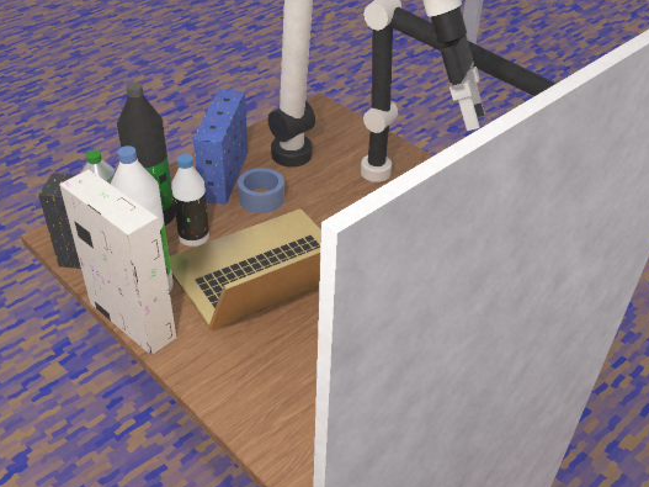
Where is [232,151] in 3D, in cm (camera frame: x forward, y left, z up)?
(166.2, 20.1, 20.0)

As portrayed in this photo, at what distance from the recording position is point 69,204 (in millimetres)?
1260

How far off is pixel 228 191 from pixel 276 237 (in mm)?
179

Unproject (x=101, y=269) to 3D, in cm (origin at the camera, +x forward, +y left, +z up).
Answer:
(130.5, 38.5, -4.4)

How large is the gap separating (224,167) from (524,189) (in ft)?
2.688

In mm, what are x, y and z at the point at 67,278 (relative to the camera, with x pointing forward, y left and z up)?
(1485, 506, -68)

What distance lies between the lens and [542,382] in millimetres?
1460

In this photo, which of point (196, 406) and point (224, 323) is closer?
point (196, 406)

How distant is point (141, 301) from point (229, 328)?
0.665 feet

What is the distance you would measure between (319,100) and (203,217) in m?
0.613

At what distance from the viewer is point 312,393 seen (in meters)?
1.291

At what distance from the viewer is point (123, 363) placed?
7.831 feet

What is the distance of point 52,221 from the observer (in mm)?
1429

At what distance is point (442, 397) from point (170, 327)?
50.8cm

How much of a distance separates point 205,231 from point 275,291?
10.70 inches

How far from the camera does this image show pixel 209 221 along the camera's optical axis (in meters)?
1.627

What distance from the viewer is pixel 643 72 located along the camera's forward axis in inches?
39.98

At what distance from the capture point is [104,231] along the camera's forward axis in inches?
47.84

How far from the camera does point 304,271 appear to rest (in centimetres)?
134.6
